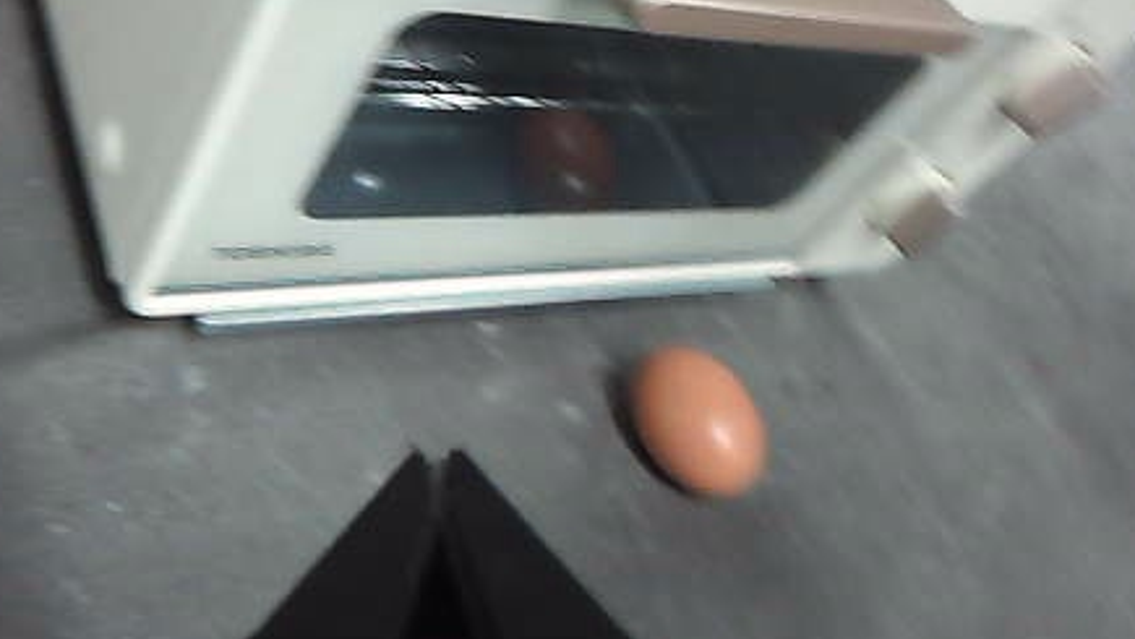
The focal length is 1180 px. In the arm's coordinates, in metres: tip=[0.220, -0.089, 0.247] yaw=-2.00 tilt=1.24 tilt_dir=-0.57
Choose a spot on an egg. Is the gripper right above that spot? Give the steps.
Egg: at (703, 423)
Where the gripper would land: below the picture
Error right in the picture ≈ 0.184 m
Error up in the picture ≈ 0.206 m
Picture right, in the arm's axes = (cos(yaw), sin(yaw)) = (cos(-2.00), sin(-2.00)) = (-0.416, -0.909)
Picture up, in the arm's axes = (-sin(yaw), cos(yaw)) = (0.909, -0.416)
Move = error right * picture right + error up * picture up = 0.184 * (-0.416, -0.909) + 0.206 * (0.909, -0.416) = (0.111, -0.253) m
Goal = tip + move = (0.220, -0.089) + (0.111, -0.253) = (0.331, -0.342) m
Distance to move = sqrt(0.111^2 + (-0.253)^2) = 0.276 m
Lined up (within 0.02 m)? 0.276 >= 0.02, so no
